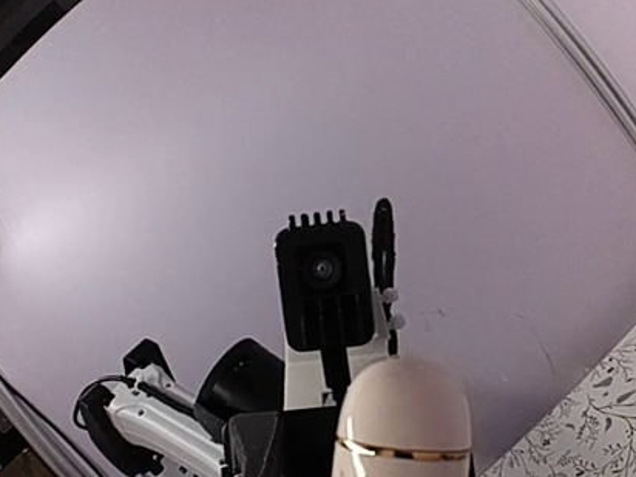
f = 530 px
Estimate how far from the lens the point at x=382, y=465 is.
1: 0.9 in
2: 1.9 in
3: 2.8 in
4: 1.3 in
3
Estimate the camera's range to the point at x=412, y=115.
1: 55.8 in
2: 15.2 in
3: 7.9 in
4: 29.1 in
4
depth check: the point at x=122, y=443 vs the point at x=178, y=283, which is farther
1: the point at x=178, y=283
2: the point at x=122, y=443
1
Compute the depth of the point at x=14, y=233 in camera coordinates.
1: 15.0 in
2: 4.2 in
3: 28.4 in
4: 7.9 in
3
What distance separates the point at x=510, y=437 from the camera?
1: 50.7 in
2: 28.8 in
2
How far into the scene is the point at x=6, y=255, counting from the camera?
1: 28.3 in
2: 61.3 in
1
